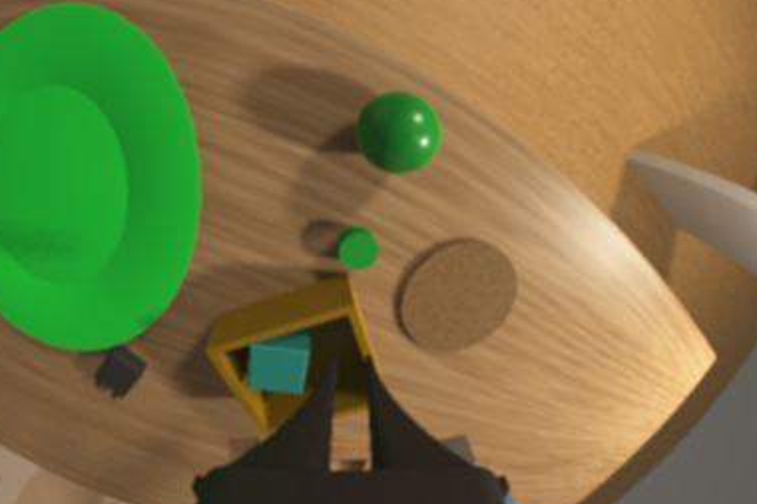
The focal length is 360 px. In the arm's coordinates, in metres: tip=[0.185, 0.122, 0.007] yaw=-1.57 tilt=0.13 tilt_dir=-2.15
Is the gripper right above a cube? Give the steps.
Cube: at (279, 363)
Spot straight below the gripper: (335, 267)
Offset right in the picture ≈ -0.039 m
Offset up in the picture ≈ -0.046 m
Picture right, in the arm's axes = (cos(yaw), sin(yaw)) = (cos(-1.57), sin(-1.57)) = (0.001, -1.000)
Picture up, in the arm's axes = (-sin(yaw), cos(yaw)) = (1.000, 0.001)
Move = offset right × picture right + offset up × picture up = -0.039 × (0.001, -1.000) + (-0.046) × (1.000, 0.001) = (-0.046, 0.039) m
Goal = tip + move = (0.185, 0.122) + (-0.046, 0.039) = (0.139, 0.161) m
Distance to move = √((-0.046)² + 0.039²) = 0.060 m
Lined up (within 0.02 m)? 0.060 ≥ 0.02, so no
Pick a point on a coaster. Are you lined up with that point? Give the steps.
Coaster: at (459, 295)
Spot straight below the gripper: (335, 267)
Offset right in the picture ≈ 0.091 m
Offset up in the picture ≈ -0.025 m
Picture right, in the arm's axes = (cos(yaw), sin(yaw)) = (cos(-1.57), sin(-1.57)) = (0.001, -1.000)
Picture up, in the arm's axes = (-sin(yaw), cos(yaw)) = (1.000, 0.001)
Move = offset right × picture right + offset up × picture up = 0.091 × (0.001, -1.000) + (-0.025) × (1.000, 0.001) = (-0.025, -0.091) m
Goal = tip + move = (0.185, 0.122) + (-0.025, -0.091) = (0.160, 0.031) m
Distance to move = √((-0.025)² + (-0.091)²) = 0.094 m
Lined up (within 0.02 m)? 0.094 ≥ 0.02, so no
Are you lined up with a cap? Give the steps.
Cap: at (357, 248)
Spot straight below the gripper: (335, 267)
Offset right in the picture ≈ 0.013 m
Offset up in the picture ≈ 0.019 m
Picture right, in the arm's axes = (cos(yaw), sin(yaw)) = (cos(-1.57), sin(-1.57)) = (0.001, -1.000)
Picture up, in the arm's axes = (-sin(yaw), cos(yaw)) = (1.000, 0.001)
Move = offset right × picture right + offset up × picture up = 0.013 × (0.001, -1.000) + 0.019 × (1.000, 0.001) = (0.019, -0.013) m
Goal = tip + move = (0.185, 0.122) + (0.019, -0.013) = (0.204, 0.109) m
Distance to move = √(0.019² + (-0.013)²) = 0.023 m
Lined up (within 0.02 m)? 0.023 ≥ 0.02, so no
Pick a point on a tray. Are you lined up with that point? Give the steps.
Tray: at (323, 341)
Spot straight below the gripper: (335, 267)
Offset right in the picture ≈ -0.010 m
Offset up in the picture ≈ -0.059 m
Picture right, in the arm's axes = (cos(yaw), sin(yaw)) = (cos(-1.57), sin(-1.57)) = (0.001, -1.000)
Picture up, in the arm's axes = (-sin(yaw), cos(yaw)) = (1.000, 0.001)
Move = offset right × picture right + offset up × picture up = -0.010 × (0.001, -1.000) + (-0.059) × (1.000, 0.001) = (-0.059, 0.010) m
Goal = tip + move = (0.185, 0.122) + (-0.059, 0.010) = (0.126, 0.132) m
Distance to move = √((-0.059)² + 0.010²) = 0.060 m
Lined up (within 0.02 m)? 0.060 ≥ 0.02, so no
